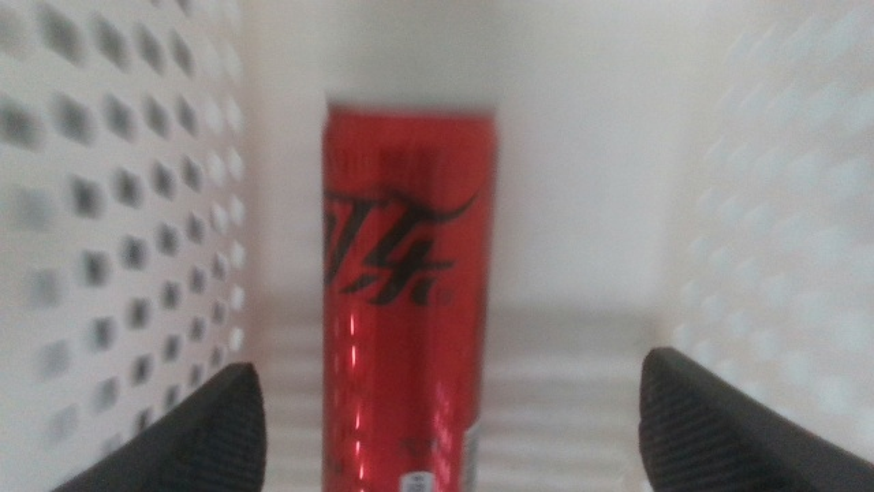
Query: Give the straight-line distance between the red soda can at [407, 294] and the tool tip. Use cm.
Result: about 5.1 centimetres
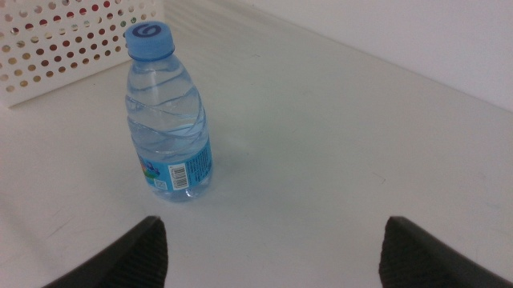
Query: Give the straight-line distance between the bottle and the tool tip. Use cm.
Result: about 18.5 centimetres
